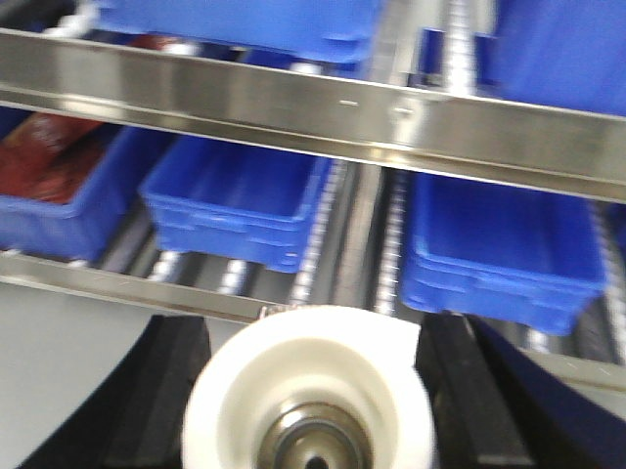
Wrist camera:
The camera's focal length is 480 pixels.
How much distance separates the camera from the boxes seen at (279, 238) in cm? 87.6 cm
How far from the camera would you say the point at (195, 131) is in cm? 55.8 cm
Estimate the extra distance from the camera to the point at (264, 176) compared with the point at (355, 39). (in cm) 55.9 cm
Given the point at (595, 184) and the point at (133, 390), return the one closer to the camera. the point at (133, 390)
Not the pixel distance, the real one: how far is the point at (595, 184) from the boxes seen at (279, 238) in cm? 51.0 cm
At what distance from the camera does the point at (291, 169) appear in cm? 111.0 cm
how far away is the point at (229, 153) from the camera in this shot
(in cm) 109.7 cm
